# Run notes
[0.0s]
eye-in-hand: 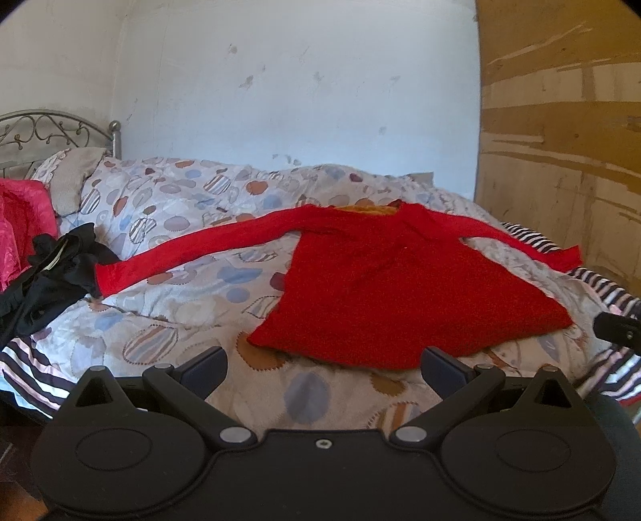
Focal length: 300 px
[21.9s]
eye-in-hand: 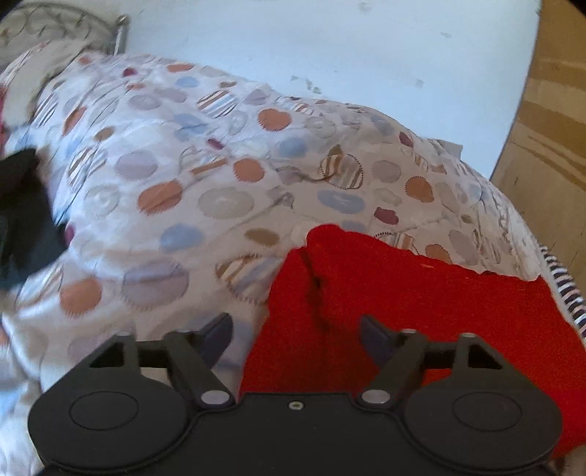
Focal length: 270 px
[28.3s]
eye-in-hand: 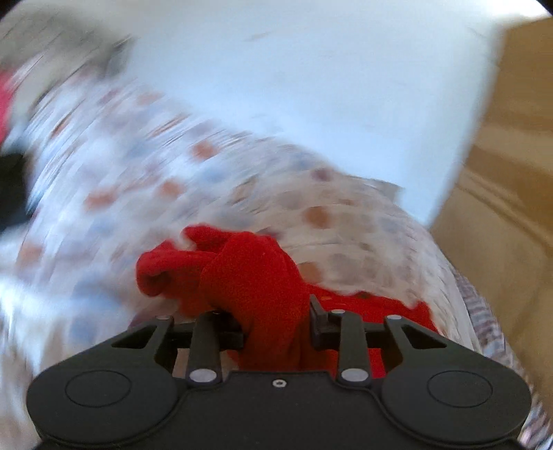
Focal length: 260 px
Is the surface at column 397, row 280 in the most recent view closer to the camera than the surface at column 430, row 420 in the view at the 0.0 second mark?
no
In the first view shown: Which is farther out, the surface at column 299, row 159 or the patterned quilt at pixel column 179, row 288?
the surface at column 299, row 159
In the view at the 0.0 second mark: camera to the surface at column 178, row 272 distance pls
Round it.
roughly 45 cm
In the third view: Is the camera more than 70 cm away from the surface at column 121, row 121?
no
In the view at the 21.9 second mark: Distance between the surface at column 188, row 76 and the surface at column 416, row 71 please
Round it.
roughly 109 cm
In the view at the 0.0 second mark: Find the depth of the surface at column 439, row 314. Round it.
roughly 32 cm
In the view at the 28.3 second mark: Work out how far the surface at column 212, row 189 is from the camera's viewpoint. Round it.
roughly 50 cm
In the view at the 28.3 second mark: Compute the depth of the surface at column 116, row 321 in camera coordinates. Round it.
roughly 21 cm
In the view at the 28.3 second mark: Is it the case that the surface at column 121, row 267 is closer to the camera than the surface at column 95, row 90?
yes
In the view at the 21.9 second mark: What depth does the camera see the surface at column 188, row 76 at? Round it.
roughly 47 cm
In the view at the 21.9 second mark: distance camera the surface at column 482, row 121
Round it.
roughly 106 cm
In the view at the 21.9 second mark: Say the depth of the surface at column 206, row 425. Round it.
roughly 5 cm
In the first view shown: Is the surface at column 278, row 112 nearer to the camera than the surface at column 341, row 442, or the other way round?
the surface at column 341, row 442
